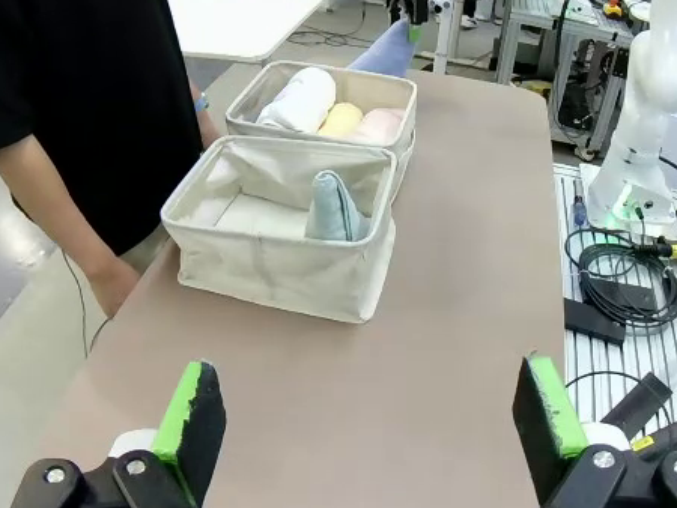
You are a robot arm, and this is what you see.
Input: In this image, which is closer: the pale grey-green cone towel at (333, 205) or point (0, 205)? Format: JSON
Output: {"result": "pale grey-green cone towel at (333, 205)"}
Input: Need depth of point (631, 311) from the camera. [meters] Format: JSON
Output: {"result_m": 0.889}
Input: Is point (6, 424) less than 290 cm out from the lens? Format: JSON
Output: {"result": true}
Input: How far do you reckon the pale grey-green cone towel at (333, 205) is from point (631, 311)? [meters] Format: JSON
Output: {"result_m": 0.626}
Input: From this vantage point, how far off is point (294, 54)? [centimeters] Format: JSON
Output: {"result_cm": 362.7}
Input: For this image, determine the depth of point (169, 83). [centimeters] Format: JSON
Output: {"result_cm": 84.2}
